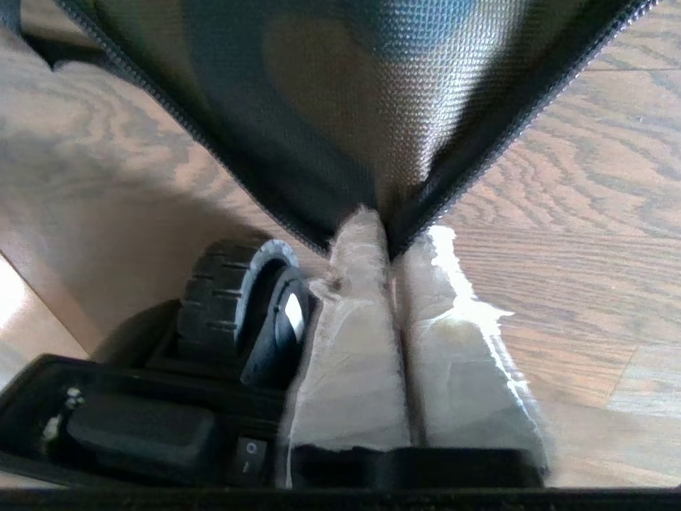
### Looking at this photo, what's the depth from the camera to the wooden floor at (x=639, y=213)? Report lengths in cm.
Looks like 31.5 cm.

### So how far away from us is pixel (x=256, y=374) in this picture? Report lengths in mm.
It's roughly 304 mm from the lens.

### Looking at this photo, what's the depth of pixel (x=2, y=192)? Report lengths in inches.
Estimated at 19.3 in.

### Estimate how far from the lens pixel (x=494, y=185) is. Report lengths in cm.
Maybe 32.9 cm.

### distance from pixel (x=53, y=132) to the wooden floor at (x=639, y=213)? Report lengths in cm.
Looks like 47.9 cm.

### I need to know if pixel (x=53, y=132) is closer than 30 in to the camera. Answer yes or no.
yes

